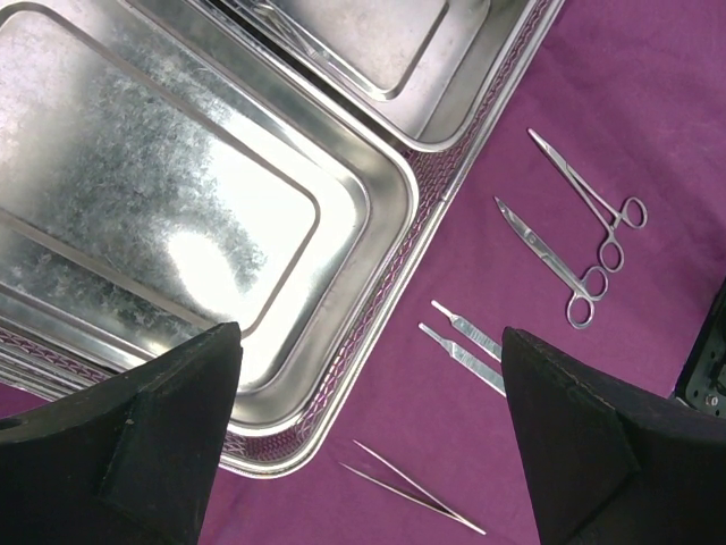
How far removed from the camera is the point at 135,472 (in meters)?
0.09

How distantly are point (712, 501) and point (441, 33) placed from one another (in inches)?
12.48

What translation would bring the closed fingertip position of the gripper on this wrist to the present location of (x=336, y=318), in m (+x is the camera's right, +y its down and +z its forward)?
(-0.016, 0.006, 0.121)

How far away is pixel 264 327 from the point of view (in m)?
0.28

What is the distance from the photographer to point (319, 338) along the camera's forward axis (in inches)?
10.81

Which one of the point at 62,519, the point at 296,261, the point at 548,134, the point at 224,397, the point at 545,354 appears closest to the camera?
the point at 62,519

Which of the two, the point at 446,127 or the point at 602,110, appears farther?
the point at 602,110

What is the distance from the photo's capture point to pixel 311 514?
0.972 ft

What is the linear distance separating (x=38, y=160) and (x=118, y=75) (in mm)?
56

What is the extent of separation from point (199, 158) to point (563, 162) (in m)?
0.26

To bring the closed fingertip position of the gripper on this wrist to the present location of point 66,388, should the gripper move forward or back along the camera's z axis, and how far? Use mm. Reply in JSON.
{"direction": "forward", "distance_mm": 39}

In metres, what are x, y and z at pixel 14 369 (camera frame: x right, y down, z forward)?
(-0.127, 0.035, 0.180)

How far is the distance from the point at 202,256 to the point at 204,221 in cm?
1.8

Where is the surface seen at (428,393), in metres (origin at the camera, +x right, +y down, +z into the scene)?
(0.044, 0.081, 0.327)

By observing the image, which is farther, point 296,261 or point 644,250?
point 644,250

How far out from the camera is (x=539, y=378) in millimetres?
113

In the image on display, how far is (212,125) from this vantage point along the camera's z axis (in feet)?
0.86

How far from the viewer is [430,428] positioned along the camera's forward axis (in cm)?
32.9

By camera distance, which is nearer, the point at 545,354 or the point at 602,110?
the point at 545,354

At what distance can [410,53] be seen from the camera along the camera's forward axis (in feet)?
1.01

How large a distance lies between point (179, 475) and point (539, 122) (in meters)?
0.34

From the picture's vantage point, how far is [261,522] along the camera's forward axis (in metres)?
0.28

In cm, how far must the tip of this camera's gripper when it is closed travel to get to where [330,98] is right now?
14.2

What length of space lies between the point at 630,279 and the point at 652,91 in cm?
15.9

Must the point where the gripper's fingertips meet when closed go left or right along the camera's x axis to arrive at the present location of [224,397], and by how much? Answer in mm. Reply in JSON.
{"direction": "left", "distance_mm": 40}

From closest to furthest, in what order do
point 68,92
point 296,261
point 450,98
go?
point 68,92 → point 296,261 → point 450,98

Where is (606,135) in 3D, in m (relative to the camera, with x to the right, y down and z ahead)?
(0.193, -0.108, 0.382)
